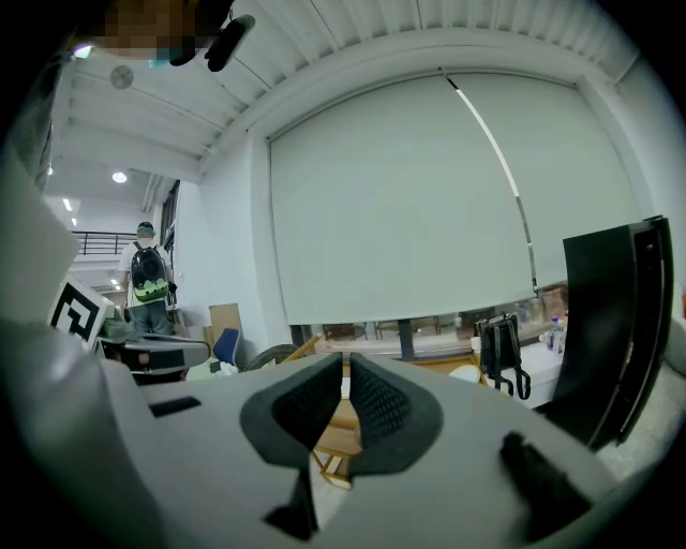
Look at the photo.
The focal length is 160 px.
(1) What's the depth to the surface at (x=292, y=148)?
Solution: Its depth is about 1.214m.
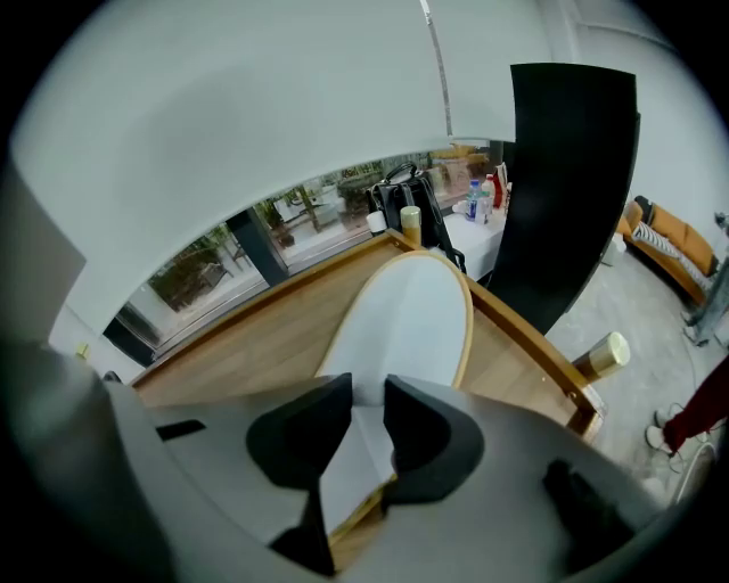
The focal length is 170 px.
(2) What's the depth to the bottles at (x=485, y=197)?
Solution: Its depth is about 0.679m.
